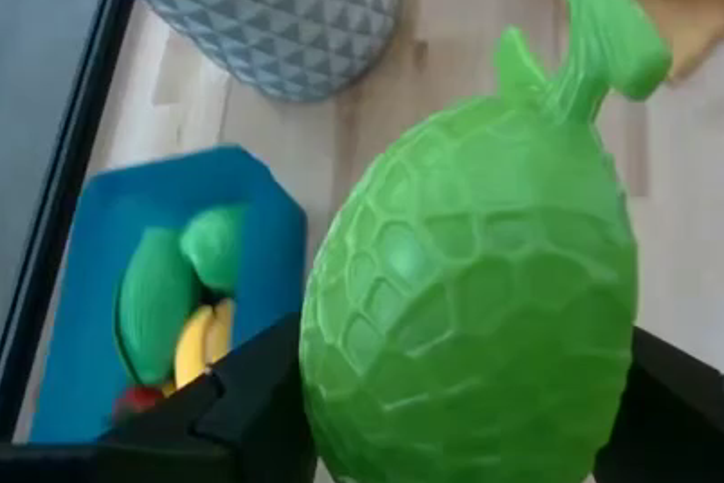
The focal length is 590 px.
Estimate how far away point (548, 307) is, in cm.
6.6
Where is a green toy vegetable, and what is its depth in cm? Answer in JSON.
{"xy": [470, 291], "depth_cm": 6.6}
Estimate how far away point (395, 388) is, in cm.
7.0
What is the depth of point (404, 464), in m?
0.072
